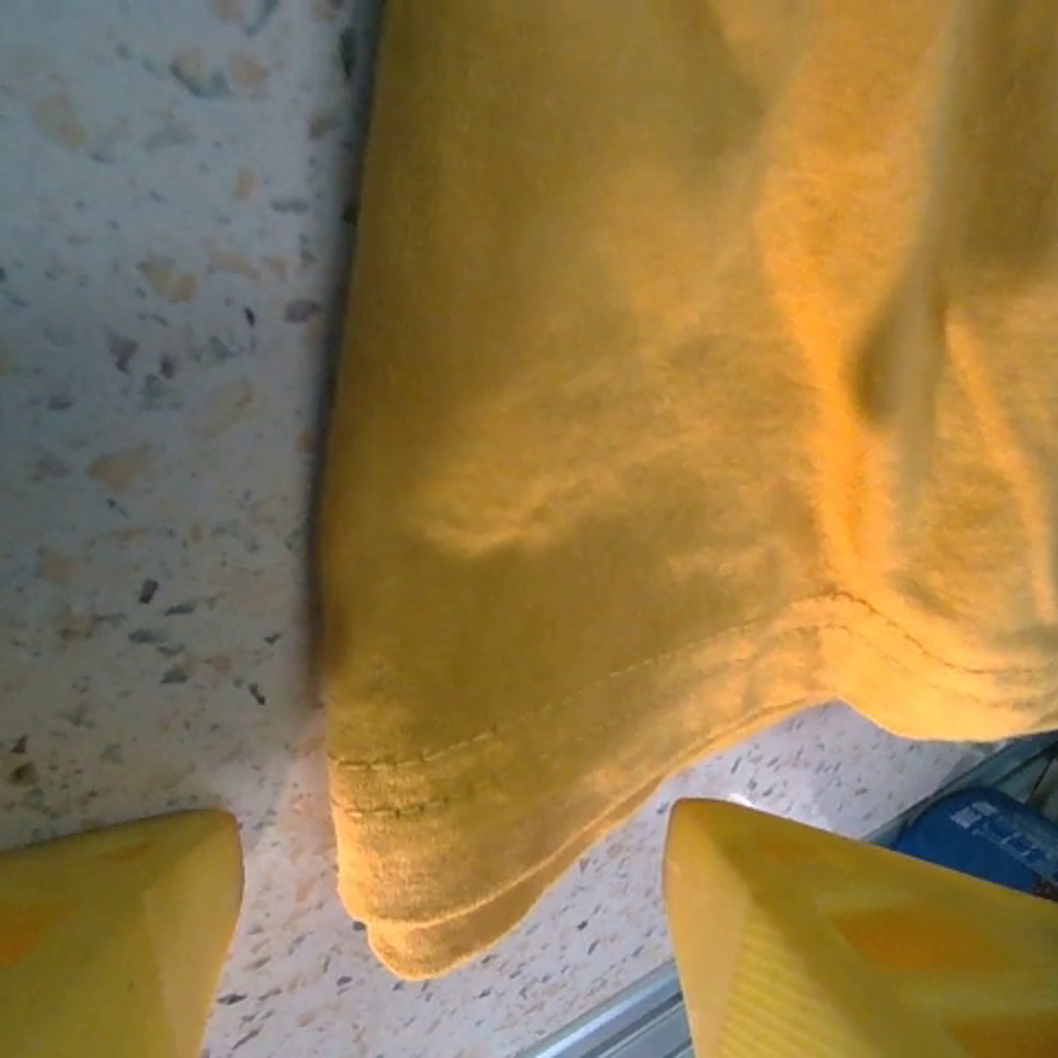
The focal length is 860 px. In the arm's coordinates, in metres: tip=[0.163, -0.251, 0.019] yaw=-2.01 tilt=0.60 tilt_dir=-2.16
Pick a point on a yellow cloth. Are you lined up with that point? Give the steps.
Yellow cloth: at (737, 419)
Spot straight below the gripper: (443, 842)
Gap right in the picture ≈ 0.042 m
Gap up in the picture ≈ 0.037 m
Picture right, in the arm's axes = (cos(yaw), sin(yaw)) = (cos(-2.01), sin(-2.01)) = (-0.425, -0.905)
Picture up, in the arm's axes = (-sin(yaw), cos(yaw)) = (0.905, -0.425)
Move = gap right × picture right + gap up × picture up = 0.042 × (-0.425, -0.905) + 0.037 × (0.905, -0.425) = (0.016, -0.054) m
New position = tip + move = (0.163, -0.251) + (0.016, -0.054) = (0.179, -0.305) m
Distance to move = √(0.016² + (-0.054)²) = 0.056 m
Lined up (within 0.02 m)? 0.056 ≥ 0.02, so no
